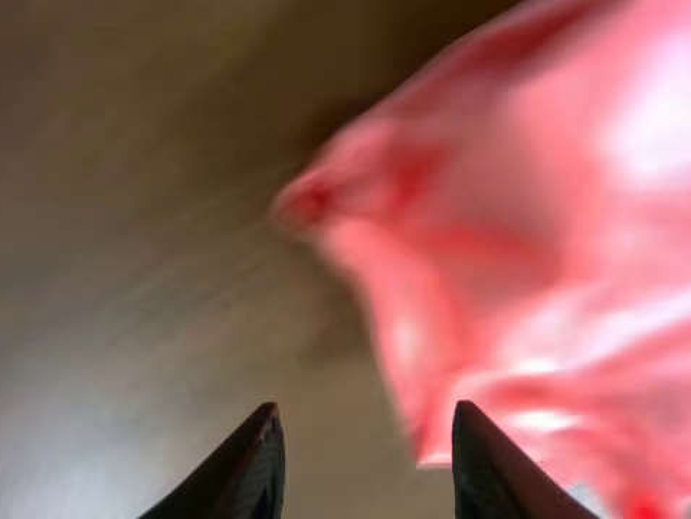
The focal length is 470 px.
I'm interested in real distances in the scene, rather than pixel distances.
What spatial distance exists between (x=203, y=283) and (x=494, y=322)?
129 mm

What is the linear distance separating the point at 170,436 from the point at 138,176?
11.7 centimetres

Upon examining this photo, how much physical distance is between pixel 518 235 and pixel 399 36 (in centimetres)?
9.7

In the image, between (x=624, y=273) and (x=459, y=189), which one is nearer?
(x=459, y=189)

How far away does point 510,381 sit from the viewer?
0.23 m

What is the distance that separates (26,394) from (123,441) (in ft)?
0.14

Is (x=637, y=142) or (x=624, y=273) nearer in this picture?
(x=637, y=142)

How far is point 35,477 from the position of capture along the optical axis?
0.21 metres

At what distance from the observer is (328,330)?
21.3cm

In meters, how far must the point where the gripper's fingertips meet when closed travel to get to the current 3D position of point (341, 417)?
0.14

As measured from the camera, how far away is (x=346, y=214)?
190 mm

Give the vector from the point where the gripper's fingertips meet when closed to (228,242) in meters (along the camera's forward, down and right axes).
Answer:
(0.097, -0.041, -0.052)

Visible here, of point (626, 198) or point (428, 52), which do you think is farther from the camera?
point (626, 198)

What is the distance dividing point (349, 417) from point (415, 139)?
0.447 ft

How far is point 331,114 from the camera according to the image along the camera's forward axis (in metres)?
0.18

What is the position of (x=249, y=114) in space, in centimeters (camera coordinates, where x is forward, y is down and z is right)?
(17.8, -5.5, -3.6)

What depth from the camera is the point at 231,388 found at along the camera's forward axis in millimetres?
213

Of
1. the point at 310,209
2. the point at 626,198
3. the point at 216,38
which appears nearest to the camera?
the point at 216,38

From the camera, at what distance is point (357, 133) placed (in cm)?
18.5

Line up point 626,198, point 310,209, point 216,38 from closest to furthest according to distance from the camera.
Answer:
point 216,38
point 310,209
point 626,198

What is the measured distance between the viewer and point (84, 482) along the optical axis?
0.21 m

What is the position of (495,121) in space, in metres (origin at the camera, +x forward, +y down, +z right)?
(0.186, -0.056, 0.061)

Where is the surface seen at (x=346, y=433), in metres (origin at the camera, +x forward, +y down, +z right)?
(0.234, 0.087, 0.001)

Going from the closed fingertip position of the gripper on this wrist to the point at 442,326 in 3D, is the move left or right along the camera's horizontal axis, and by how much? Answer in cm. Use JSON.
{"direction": "right", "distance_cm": 4.0}

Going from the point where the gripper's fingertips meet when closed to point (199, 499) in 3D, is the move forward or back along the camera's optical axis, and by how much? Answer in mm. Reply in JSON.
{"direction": "back", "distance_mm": 35}

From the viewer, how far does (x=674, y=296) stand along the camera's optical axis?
0.24 metres

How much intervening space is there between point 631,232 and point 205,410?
0.717 ft
